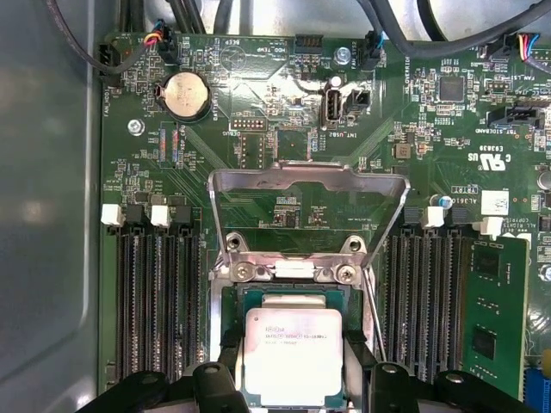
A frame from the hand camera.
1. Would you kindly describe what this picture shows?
It shows a green circuit board from above, with a silver processor near a black gripper, an open metal frame, dark memory slots on both sides and cables along the top.
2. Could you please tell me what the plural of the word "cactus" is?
The plural of "cactus" is "cacti" or "cactuses".
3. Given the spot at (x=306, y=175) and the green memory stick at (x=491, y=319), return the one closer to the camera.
The spot at (x=306, y=175).
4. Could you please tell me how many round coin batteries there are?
Just one.
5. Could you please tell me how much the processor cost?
I'm sorry, but I can't tell its price from a photo.
